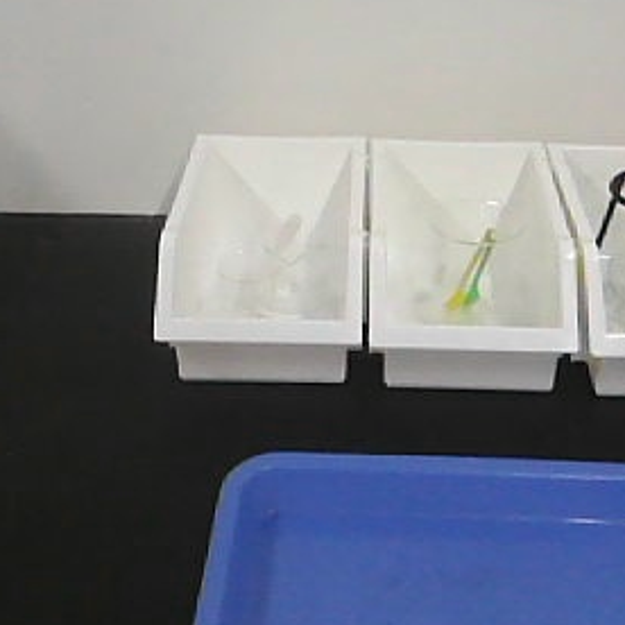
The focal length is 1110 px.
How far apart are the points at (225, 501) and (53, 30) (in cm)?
51.3
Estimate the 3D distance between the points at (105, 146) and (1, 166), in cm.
10.9
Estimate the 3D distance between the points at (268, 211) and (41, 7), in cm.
28.2
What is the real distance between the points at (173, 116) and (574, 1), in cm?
39.3
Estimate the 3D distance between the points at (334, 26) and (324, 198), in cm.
16.0
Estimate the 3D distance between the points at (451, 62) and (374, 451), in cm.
41.8
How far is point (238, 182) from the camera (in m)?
1.026
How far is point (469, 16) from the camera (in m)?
1.022
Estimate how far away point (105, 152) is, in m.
1.087
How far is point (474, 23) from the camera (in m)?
1.026
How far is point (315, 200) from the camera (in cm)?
103.4
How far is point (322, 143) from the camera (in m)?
1.022
